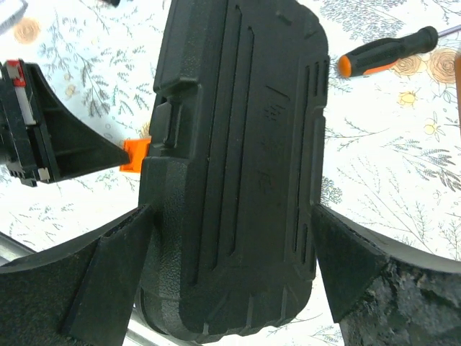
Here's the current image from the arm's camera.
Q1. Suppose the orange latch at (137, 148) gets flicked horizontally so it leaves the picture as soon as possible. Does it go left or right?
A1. left

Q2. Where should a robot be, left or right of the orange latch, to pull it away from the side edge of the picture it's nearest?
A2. right

